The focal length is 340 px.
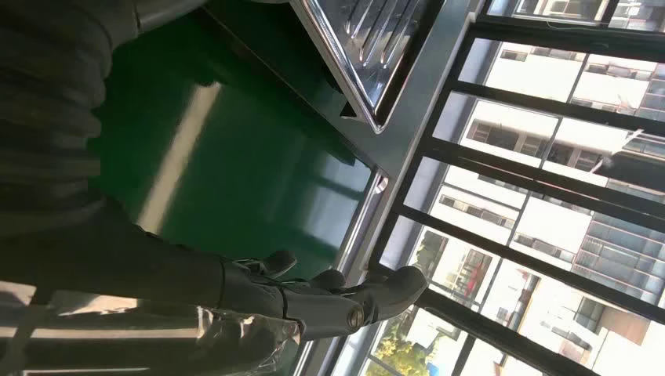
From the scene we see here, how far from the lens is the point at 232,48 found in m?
0.345
